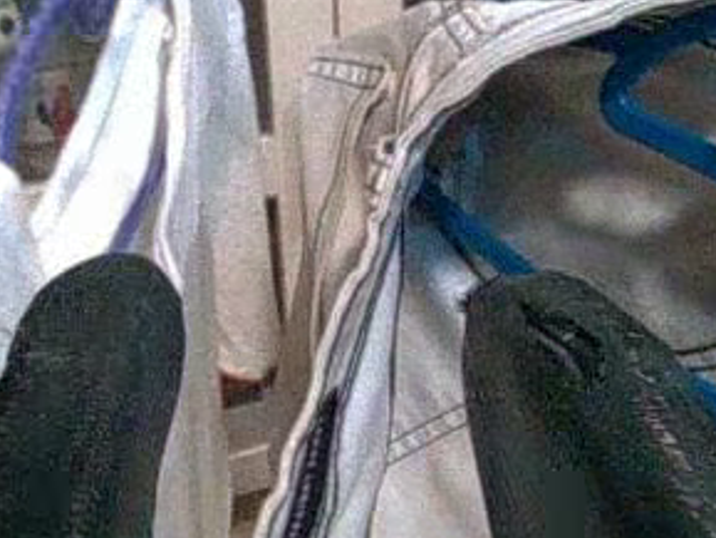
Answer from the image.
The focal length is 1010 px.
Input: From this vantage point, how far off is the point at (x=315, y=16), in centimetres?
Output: About 82.8 centimetres.
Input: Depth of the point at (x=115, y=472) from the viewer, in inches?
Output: About 2.7 inches.
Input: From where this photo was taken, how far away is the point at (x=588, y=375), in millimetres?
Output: About 80 millimetres.
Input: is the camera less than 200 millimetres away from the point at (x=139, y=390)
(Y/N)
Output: Y.
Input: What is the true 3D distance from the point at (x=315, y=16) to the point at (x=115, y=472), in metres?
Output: About 0.791 metres.
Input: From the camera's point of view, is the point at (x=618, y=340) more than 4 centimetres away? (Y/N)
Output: Y.
